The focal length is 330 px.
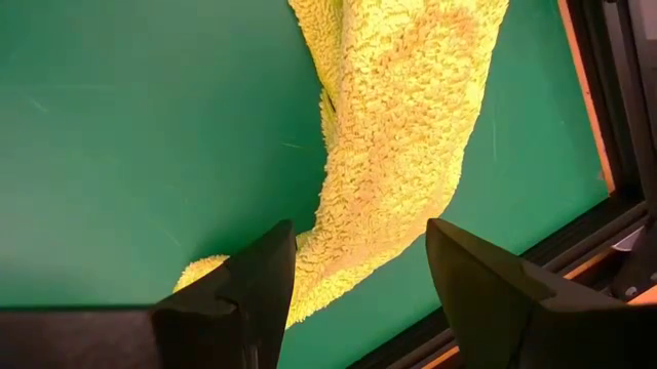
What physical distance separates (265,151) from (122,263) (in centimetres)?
9.9

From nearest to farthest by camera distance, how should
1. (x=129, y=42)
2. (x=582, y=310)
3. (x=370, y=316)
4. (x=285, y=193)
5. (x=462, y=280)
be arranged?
(x=582, y=310)
(x=462, y=280)
(x=129, y=42)
(x=285, y=193)
(x=370, y=316)

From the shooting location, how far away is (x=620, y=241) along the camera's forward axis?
0.235 metres

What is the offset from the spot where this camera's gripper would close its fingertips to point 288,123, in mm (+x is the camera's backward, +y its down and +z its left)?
(-63, -50, 31)

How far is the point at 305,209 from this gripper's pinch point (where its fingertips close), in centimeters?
8.3

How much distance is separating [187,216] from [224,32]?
9.5 cm

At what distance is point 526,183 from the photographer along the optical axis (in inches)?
8.56

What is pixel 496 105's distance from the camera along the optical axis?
0.193 m

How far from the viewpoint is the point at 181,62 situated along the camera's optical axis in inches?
6.00

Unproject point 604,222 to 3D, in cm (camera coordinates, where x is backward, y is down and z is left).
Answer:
(-23.1, 2.7, -19.3)

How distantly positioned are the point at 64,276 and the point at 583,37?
311mm

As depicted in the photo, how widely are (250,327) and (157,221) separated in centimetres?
13.3

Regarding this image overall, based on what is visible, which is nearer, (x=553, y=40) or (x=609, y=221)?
(x=553, y=40)

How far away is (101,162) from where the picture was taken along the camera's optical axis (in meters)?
0.159

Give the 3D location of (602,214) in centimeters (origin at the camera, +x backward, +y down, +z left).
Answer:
(-23.3, 2.2, -19.3)

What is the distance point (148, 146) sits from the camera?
161 mm

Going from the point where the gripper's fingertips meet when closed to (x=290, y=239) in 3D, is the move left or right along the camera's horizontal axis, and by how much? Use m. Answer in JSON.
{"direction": "left", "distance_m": 0.021}

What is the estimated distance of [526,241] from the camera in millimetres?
233

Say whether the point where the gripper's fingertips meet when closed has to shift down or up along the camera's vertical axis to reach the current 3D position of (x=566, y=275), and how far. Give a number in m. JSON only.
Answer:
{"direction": "down", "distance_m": 0.046}

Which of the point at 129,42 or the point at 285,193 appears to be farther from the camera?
the point at 285,193

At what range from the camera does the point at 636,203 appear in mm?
230

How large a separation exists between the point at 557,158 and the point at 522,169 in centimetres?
2.7

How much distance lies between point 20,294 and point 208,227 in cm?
10.2

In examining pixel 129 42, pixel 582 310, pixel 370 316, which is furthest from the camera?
pixel 370 316

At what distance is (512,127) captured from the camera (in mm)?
201

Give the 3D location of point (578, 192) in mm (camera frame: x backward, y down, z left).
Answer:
(-229, 6, -174)

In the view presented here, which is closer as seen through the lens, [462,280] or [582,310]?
[582,310]
